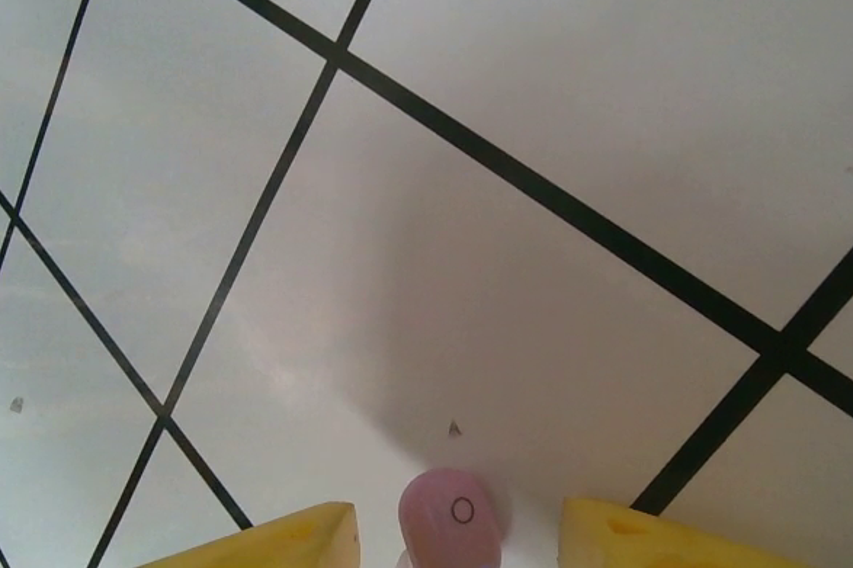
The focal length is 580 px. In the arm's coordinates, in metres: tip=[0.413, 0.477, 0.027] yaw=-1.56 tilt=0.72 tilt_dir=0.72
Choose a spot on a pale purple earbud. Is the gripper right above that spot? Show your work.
Pale purple earbud: pixel (451, 530)
Where the gripper would land: (459, 530)
Offset right in the image: about -0.001 m
Offset up in the image: about 0.000 m
Image right, in the arm's axes = (cos(yaw), sin(yaw)) = (cos(-1.56), sin(-1.56)) = (0.011, -1.000)
Image up, in the arm's axes = (-sin(yaw), cos(yaw)) = (1.000, 0.011)
Move = offset right * image right + offset up * image up = -0.001 * (0.011, -1.000) + 0.000 * (1.000, 0.011) = (0.000, 0.001) m
Target = tip + move = (0.413, 0.477) + (0.000, 0.001) = (0.413, 0.478) m
Length of the move = sqrt(0.000^2 + 0.001^2) = 0.001 m
Lined up (within 0.02 m)? 0.001 < 0.02, so yes
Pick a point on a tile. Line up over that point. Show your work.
Tile: pixel (593, 182)
Where the gripper would land: (459, 530)
Offset right in the image: about 0.022 m
Offset up in the image: about 0.056 m
Image right, in the arm's axes = (cos(yaw), sin(yaw)) = (cos(-1.56), sin(-1.56)) = (0.011, -1.000)
Image up, in the arm's axes = (-sin(yaw), cos(yaw)) = (1.000, 0.011)
Move = offset right * image right + offset up * image up = 0.022 * (0.011, -1.000) + 0.056 * (1.000, 0.011) = (0.056, -0.021) m
Target = tip + move = (0.413, 0.477) + (0.056, -0.021) = (0.469, 0.456) m
Length of the move = sqrt(0.056^2 + (-0.021)^2) = 0.060 m
Lined up before moving (within 0.02 m)? 0.060 >= 0.02, so no
